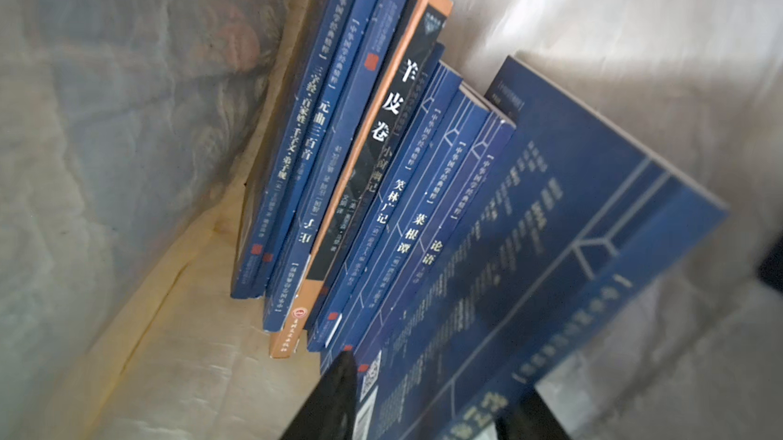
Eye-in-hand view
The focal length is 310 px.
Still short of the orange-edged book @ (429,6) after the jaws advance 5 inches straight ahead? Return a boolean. False
